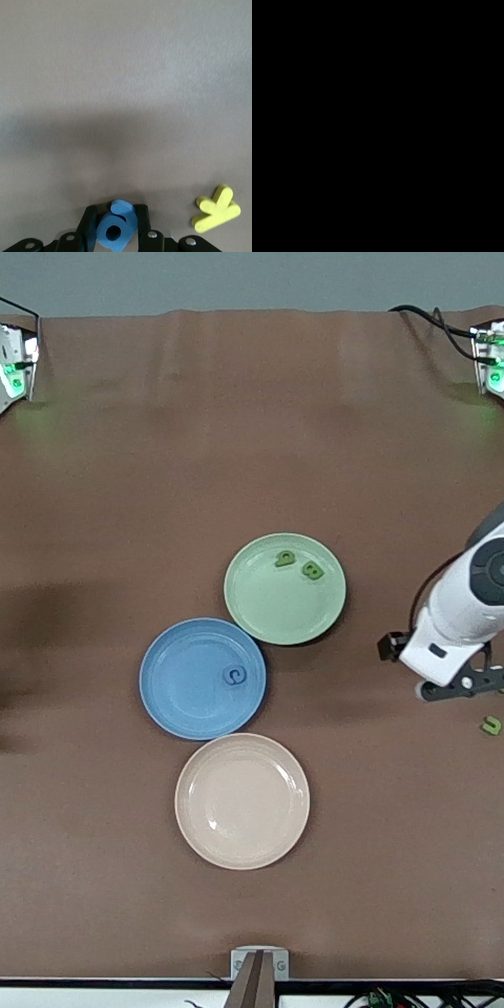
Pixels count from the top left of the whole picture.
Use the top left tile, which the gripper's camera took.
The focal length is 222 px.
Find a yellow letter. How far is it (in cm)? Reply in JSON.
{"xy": [216, 208], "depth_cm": 14.8}
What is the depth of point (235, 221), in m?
0.16
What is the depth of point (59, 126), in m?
0.15
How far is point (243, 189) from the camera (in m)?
0.15
